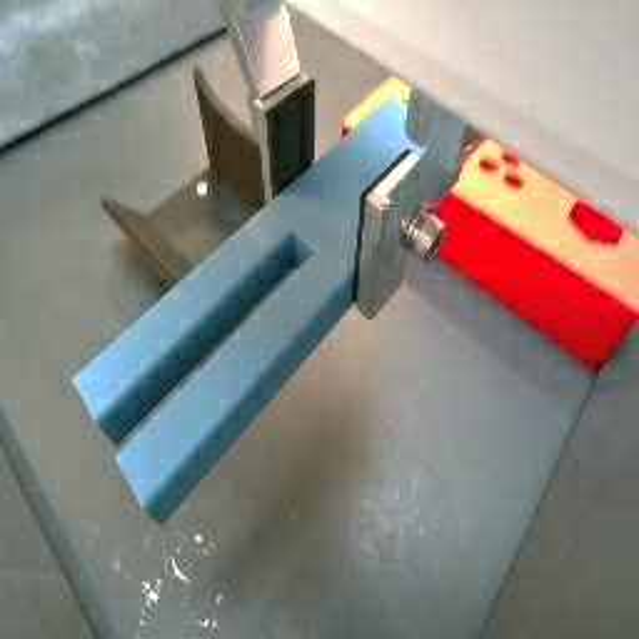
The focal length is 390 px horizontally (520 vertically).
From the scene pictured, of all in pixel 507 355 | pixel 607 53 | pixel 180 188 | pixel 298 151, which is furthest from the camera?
pixel 180 188

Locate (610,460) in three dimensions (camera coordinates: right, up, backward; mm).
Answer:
(162, -58, -210)

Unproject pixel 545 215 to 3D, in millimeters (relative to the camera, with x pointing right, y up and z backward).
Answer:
(161, 54, -266)

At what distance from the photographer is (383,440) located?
24.5 cm

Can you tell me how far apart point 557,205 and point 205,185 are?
0.907ft

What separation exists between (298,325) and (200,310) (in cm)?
3.2

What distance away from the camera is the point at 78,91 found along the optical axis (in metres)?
0.413

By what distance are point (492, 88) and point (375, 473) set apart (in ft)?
0.647

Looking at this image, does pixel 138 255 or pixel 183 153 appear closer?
pixel 138 255

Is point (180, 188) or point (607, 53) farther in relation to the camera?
point (180, 188)

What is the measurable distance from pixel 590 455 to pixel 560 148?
8.42 inches

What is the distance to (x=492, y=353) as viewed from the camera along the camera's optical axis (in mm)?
275

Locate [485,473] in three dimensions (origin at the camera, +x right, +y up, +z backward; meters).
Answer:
(0.105, -0.070, -0.235)

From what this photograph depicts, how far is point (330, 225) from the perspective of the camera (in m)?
0.142

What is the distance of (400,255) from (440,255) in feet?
0.662

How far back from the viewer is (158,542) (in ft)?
0.710

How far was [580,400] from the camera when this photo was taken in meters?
0.257

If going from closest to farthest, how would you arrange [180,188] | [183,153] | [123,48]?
[180,188]
[183,153]
[123,48]

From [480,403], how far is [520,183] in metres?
0.129

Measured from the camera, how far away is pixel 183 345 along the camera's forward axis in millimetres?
125

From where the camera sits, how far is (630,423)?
8.59 inches

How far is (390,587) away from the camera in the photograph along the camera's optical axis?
0.206 m

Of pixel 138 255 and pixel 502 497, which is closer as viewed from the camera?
pixel 502 497
